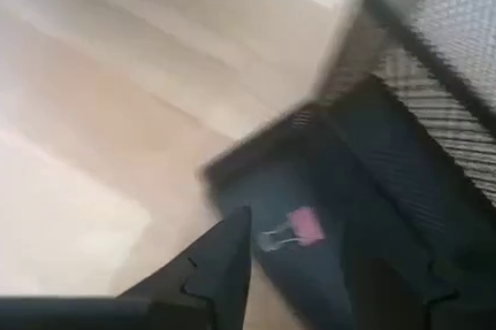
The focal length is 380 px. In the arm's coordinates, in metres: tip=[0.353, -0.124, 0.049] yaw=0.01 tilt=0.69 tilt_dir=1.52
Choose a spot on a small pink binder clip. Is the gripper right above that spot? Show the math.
Small pink binder clip: pixel (294, 230)
Going straight down, the gripper lands at: (277, 253)
Error right in the image ≈ 0.007 m
Error up in the image ≈ 0.010 m
Image right, in the arm's axes = (cos(yaw), sin(yaw)) = (cos(0.01), sin(0.01)) = (1.000, 0.010)
Image up, in the arm's axes = (-sin(yaw), cos(yaw)) = (-0.010, 1.000)
Move = error right × image right + error up × image up = 0.007 × (1.000, 0.010) + 0.010 × (-0.010, 1.000) = (0.007, 0.010) m
Target = tip + move = (0.353, -0.124) + (0.007, 0.010) = (0.360, -0.114) m
Distance to move = √(0.007² + 0.010²) = 0.012 m
Lined up (within 0.02 m)? 0.012 < 0.02, so yes
